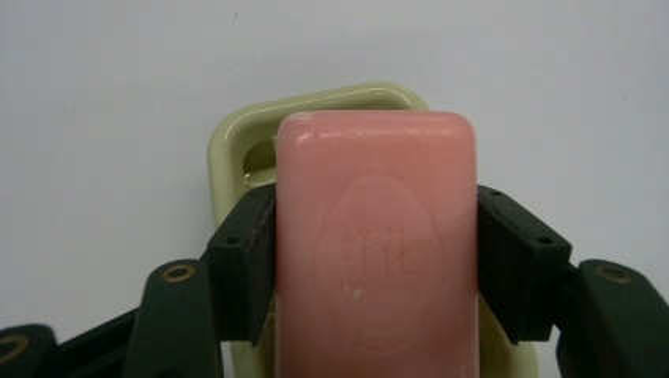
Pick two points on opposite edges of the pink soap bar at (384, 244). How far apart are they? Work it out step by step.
Actual size ≈ 4.7 cm
Edge pixels: (278, 244), (475, 244)
Size in the image = 475 - 278 = 197 px
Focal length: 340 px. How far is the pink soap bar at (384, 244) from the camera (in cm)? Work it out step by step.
Distance from the camera = focal length · actual size / size in the image = 340 · 4.7 / 197 = 8.1 cm
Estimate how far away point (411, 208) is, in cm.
7.9
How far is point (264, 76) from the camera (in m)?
0.173
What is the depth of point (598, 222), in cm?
14.6
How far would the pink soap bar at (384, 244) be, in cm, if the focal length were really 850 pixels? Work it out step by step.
Distance from the camera = focal length · actual size / size in the image = 850 · 4.7 / 197 = 20.3 cm
